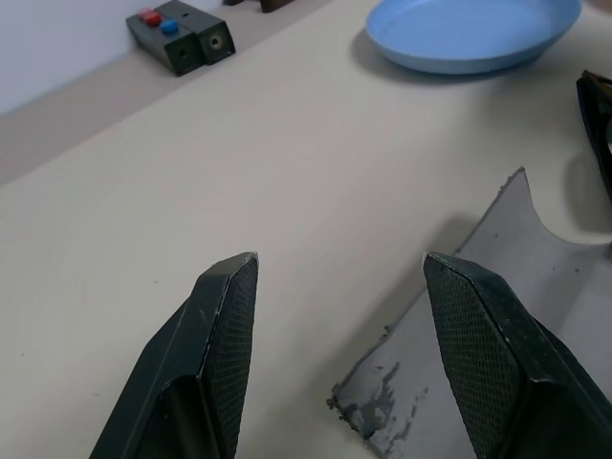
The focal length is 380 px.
In the real scene, the point at (597, 346) and the point at (354, 61) are separated by 30.9 centimeters, point to point.
Seen from the camera, the point at (374, 26) lies at a depth of 37.9 centimeters.
Seen from the camera, of the point at (354, 61) and the point at (597, 346) the further one is the point at (354, 61).
The range offset of the point at (436, 82) beyond the point at (222, 360) is 25.5 centimeters.
